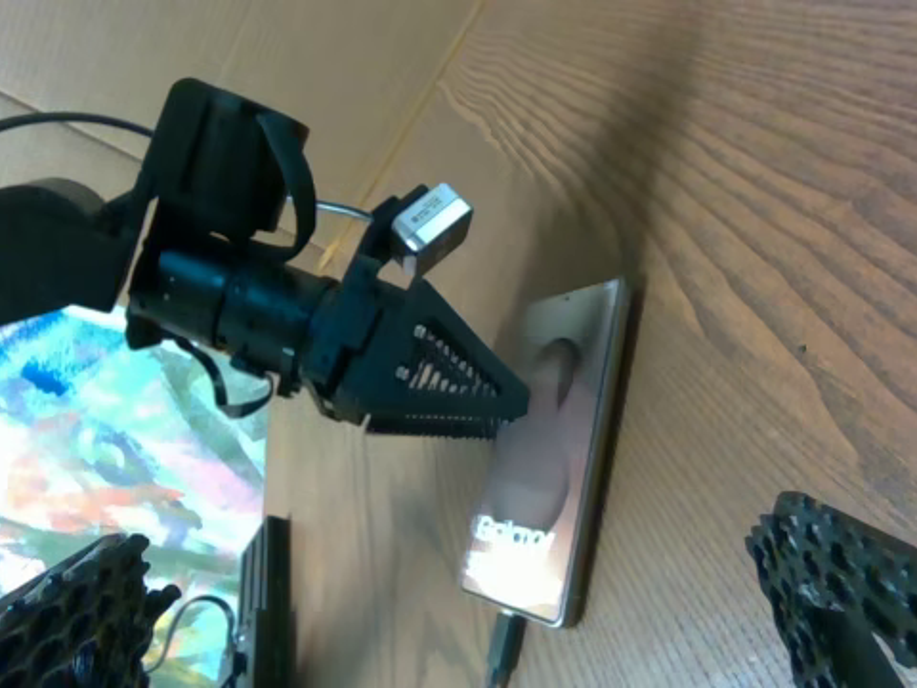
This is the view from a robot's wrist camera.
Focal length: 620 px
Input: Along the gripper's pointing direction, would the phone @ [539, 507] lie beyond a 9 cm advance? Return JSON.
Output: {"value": true}
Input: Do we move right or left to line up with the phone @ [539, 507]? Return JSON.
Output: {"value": "right"}
